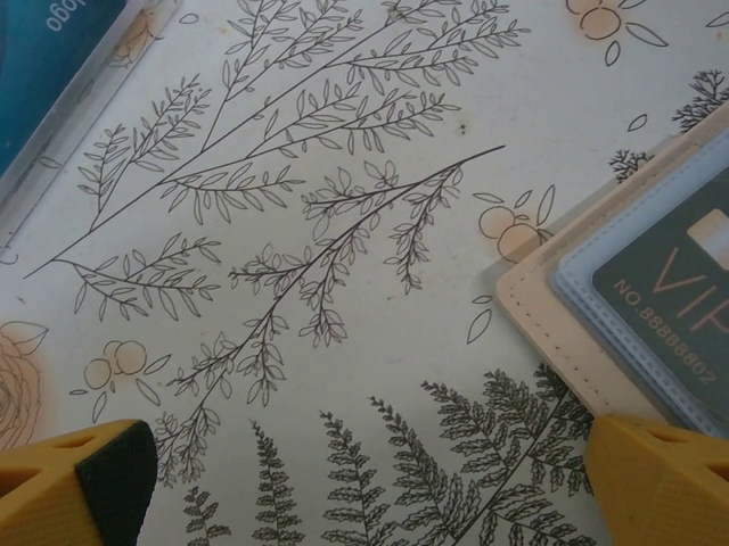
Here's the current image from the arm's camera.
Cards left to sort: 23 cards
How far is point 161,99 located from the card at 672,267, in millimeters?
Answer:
They're about 140 mm apart.
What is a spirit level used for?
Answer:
A spirit level is used to check whether a surface is perfectly horizontal or vertical.
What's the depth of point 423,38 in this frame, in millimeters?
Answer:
Somewhere near 122 mm.
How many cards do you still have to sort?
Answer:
23 cards
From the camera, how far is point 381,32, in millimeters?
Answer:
124 mm.
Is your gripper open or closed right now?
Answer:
The gripper is open, with its two fingers wide apart.
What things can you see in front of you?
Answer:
I can see a dark card in a beige holder, part of a blue item in a clear holder, and a surface printed with plants, along with my yellow gripper fingers.
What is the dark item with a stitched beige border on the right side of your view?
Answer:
A VIP card in a holder
